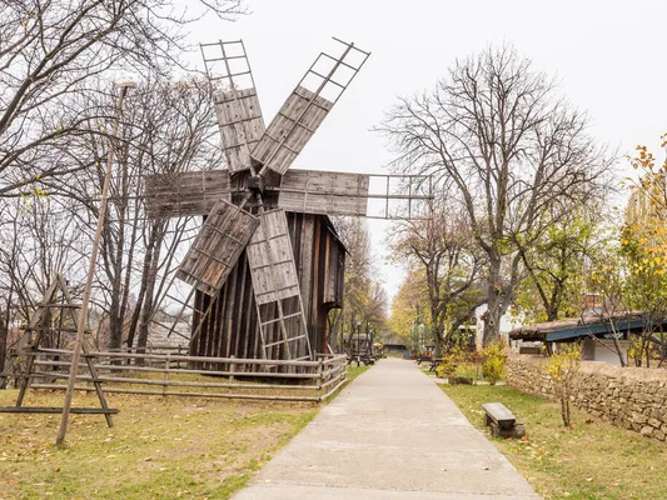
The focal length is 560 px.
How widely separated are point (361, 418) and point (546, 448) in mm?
4145

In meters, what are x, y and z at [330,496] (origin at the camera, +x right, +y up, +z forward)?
(-0.03, -2.63, 5.95)

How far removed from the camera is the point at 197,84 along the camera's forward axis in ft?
73.0

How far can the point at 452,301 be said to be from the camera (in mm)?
42114

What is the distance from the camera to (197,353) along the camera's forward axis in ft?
59.0

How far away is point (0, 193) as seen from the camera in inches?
368

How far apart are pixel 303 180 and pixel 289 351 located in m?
5.55

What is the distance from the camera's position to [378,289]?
222ft

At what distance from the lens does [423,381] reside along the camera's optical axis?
2472 cm

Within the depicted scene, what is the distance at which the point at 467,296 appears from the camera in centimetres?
4536

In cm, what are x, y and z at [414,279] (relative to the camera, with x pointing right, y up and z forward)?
(728, -264, 5022)

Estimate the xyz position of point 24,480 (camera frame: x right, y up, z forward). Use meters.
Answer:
(-3.63, -2.71, 6.53)

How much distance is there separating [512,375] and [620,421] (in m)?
10.4

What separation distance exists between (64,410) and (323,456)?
13.8 feet

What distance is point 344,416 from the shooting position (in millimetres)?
12363

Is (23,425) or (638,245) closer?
(23,425)

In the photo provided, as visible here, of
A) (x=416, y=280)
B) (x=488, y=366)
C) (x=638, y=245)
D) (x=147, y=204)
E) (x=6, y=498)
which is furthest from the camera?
(x=416, y=280)

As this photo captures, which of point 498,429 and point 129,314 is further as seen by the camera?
point 129,314

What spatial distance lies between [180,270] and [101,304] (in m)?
6.49

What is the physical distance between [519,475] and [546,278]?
22.3m

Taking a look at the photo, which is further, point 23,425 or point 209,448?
point 23,425

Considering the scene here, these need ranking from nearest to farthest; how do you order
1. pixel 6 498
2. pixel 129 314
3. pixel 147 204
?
1. pixel 6 498
2. pixel 147 204
3. pixel 129 314

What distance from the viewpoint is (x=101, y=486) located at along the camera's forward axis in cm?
633
